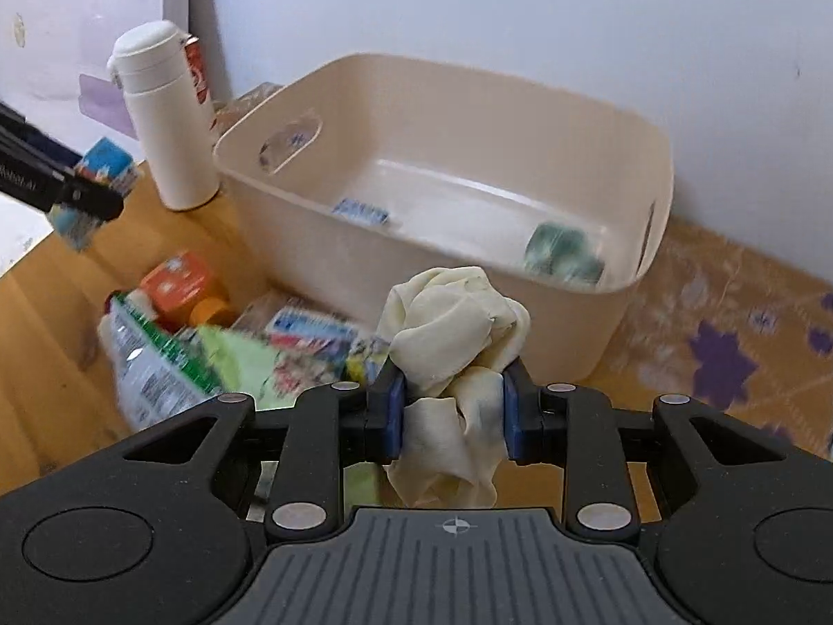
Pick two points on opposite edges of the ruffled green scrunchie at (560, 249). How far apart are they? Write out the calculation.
Real span ≈ 6.1 cm
Edges: (527, 244), (604, 263)
Apparent span = √((604 - 527)² + (263 - 244)²) = 79 px
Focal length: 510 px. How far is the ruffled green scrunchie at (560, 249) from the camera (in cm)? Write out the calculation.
Distance from the camera = focal length · real span / apparent span = 510 · 6.1 / 79 = 39.4 cm
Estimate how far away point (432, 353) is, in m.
0.12
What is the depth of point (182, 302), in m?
0.31
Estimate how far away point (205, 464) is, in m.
0.06
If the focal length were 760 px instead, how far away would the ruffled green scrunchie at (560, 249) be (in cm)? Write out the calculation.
Distance from the camera = focal length · real span / apparent span = 760 · 6.1 / 79 = 58.7 cm
